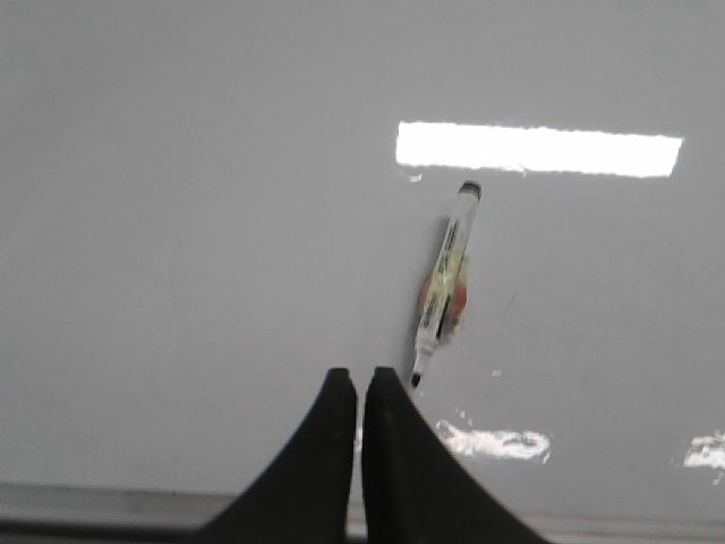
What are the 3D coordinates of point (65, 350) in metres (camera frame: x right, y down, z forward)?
(-0.182, 0.062, 0.345)

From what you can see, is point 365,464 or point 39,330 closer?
point 365,464

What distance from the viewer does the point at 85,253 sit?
368 mm

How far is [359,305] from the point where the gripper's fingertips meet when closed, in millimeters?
253

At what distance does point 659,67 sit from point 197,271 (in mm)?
392

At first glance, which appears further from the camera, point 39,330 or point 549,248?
point 549,248

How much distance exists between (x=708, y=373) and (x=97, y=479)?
1.264 feet

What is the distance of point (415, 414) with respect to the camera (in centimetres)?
9.2

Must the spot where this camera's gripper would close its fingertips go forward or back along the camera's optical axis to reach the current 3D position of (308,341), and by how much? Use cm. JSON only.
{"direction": "forward", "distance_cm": 24.2}

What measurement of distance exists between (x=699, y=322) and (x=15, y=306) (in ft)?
1.47

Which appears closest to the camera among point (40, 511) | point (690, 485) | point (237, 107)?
point (40, 511)

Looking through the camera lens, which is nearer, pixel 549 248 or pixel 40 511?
pixel 40 511

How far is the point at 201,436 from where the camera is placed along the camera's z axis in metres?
0.33

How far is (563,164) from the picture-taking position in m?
0.42

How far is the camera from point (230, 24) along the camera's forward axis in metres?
0.44

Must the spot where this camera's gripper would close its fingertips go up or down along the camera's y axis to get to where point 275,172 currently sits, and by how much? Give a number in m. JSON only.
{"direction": "up", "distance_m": 0.088}

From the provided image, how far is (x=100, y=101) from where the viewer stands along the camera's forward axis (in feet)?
1.34

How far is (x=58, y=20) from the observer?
1.401 feet

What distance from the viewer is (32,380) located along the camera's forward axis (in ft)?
1.11

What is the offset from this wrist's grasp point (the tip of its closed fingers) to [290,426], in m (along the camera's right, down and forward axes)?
(-0.044, 0.074, 0.223)

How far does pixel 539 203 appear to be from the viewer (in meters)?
0.41

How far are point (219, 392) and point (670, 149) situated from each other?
1.219 ft

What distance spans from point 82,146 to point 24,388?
0.542 feet

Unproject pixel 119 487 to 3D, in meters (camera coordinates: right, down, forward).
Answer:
(-0.139, 0.136, 0.321)

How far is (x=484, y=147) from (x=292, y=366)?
0.698 feet

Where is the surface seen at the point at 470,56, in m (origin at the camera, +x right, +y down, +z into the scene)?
(0.085, -0.153, 0.445)

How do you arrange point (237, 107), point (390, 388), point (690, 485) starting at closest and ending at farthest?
point (390, 388) → point (690, 485) → point (237, 107)
